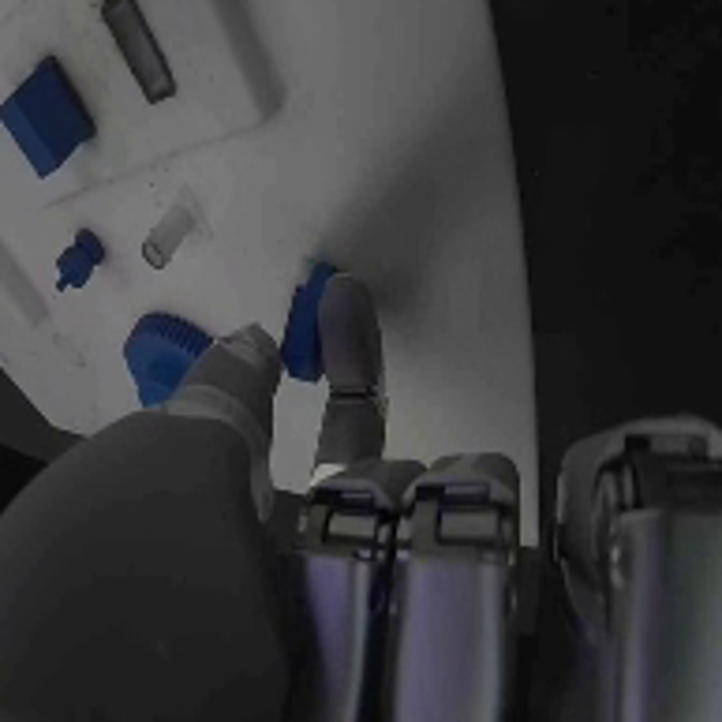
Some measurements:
Along the viewing direction, how far away is the spot at pixel (630,278) in mm? Use a full sentence.
The depth of the spot at pixel (630,278) is 125 millimetres.
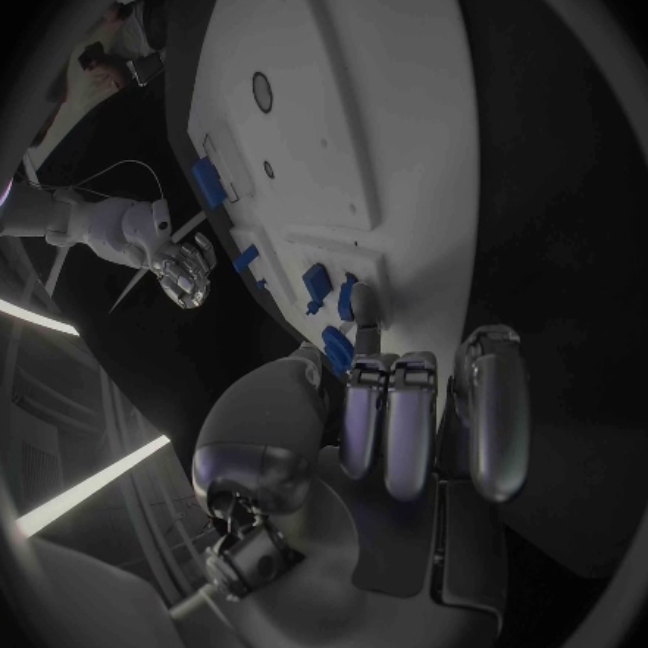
Along the viewing direction, how far away is the spot at pixel (378,257) in mm? Use a full sentence.
The depth of the spot at pixel (378,257) is 114 millimetres.
